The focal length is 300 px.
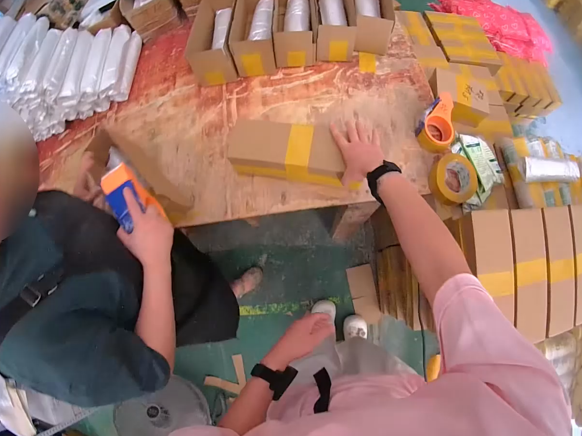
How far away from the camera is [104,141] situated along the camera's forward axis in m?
0.622

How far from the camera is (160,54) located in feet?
2.764

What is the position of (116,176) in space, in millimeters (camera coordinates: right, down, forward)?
(-316, -78, 469)

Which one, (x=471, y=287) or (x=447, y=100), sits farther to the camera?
(x=447, y=100)

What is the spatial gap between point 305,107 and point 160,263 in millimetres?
518

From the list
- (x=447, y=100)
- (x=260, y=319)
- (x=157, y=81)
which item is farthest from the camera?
(x=260, y=319)

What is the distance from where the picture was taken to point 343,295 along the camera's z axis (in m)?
1.411

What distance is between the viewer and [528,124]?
58.85 inches

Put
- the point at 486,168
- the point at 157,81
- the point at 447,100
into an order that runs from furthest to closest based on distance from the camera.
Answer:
the point at 157,81 → the point at 486,168 → the point at 447,100

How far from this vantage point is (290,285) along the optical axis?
4.714 feet

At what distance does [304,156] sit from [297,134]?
2.04 inches

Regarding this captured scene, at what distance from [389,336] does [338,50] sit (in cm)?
126.3

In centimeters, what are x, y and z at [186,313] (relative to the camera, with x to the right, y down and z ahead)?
(-28.4, 25.7, 73.8)

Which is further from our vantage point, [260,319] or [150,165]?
[260,319]

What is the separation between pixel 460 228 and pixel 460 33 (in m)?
1.105

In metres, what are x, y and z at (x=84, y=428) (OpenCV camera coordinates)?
(-1.523, 1.547, 1.356)

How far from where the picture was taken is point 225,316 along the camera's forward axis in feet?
2.741

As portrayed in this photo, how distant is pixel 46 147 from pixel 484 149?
1.546 meters

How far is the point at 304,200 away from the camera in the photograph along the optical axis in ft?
2.225

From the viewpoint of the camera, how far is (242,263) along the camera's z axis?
4.812 feet

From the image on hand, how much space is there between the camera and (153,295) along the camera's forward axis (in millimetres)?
443

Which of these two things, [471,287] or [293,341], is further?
[293,341]

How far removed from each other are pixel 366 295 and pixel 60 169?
1.438 m
